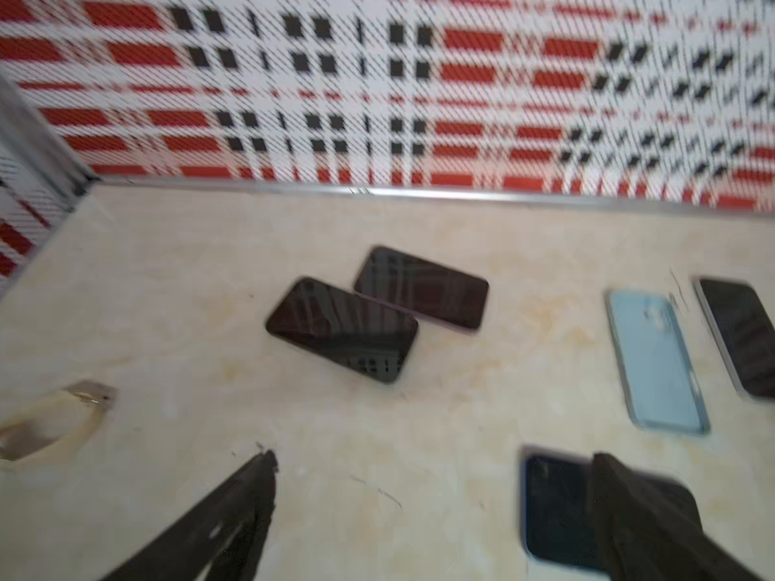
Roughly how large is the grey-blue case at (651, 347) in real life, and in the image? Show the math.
Real size ~ 14.7 cm
Edge pixels: (637, 292), (672, 430)
Apparent size = sqrt((672 - 637)**2 + (430 - 292)**2) = 142 px
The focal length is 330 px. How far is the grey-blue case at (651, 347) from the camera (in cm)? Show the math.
Distance from the camera = focal length * real size / apparent size = 330 * 14.7 / 142 = 34.2 cm
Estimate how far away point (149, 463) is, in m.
0.26
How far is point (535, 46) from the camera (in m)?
0.38
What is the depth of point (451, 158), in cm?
49.0
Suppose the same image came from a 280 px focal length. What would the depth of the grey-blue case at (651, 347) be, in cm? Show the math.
Distance from the camera = focal length * real size / apparent size = 280 * 14.7 / 142 = 29.0 cm
